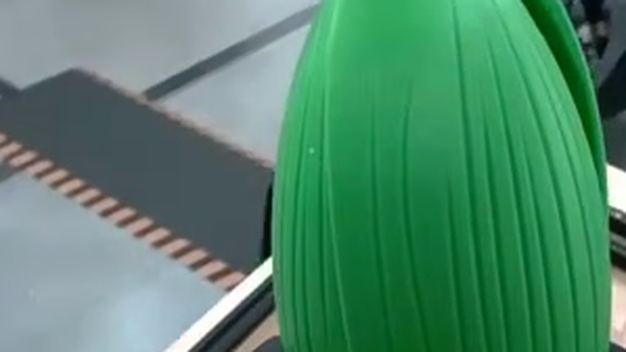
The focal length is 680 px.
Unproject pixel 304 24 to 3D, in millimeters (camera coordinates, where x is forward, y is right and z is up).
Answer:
(3121, -26, 663)

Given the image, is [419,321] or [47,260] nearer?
[419,321]

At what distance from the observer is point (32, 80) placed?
8.255ft

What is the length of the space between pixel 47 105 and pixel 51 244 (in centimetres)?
70.1

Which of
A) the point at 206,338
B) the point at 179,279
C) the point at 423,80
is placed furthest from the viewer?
the point at 179,279

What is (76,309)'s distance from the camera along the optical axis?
5.553 ft

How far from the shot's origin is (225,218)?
2014 mm

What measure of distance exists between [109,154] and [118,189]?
0.585 ft

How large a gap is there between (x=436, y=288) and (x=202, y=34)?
2.942 m

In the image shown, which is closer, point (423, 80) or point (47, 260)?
point (423, 80)

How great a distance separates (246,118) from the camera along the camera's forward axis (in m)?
2.473

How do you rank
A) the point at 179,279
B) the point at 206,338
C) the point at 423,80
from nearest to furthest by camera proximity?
the point at 423,80 → the point at 206,338 → the point at 179,279

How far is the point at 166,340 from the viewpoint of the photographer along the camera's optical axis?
1.642 meters

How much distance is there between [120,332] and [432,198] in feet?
5.534

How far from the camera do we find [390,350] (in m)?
0.075

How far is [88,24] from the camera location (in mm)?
2887

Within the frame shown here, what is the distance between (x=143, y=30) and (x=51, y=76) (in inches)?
19.23

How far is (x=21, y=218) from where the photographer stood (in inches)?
76.42

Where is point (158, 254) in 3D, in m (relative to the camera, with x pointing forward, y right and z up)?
(1.871, -0.413, -0.216)

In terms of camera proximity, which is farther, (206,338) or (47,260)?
(47,260)

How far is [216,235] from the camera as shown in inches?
77.11

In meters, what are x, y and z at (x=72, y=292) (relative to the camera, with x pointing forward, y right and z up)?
(1.735, -0.595, -0.293)

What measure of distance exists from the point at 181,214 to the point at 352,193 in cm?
198.2
